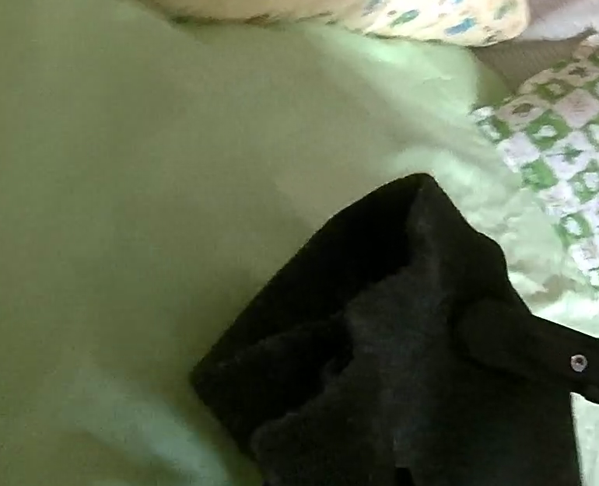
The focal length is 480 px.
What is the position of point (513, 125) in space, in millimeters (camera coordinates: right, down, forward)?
(228, -139, 478)

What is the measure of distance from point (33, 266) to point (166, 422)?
55mm

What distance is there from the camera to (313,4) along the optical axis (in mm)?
284

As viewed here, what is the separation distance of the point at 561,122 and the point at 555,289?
20.0cm

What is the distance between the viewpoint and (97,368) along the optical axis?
112 millimetres

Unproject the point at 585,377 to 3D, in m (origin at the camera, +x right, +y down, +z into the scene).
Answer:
(0.081, 0.035, 0.113)

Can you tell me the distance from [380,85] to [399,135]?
0.176 feet

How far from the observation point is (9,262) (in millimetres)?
109

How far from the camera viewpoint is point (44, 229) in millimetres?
121

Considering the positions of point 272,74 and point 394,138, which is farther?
point 394,138

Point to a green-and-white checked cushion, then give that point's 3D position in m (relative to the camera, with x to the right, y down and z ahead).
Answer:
(597, 176), at (0.324, -0.092, 0.456)

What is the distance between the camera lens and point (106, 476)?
98 mm

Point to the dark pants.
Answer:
[411,394]

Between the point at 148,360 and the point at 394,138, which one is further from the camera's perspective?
the point at 394,138

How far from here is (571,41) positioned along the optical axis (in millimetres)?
497

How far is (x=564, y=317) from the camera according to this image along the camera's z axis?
1.232 ft

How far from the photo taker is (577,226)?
0.474m

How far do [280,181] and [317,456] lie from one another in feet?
0.471

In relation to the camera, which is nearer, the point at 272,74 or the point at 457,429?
the point at 457,429
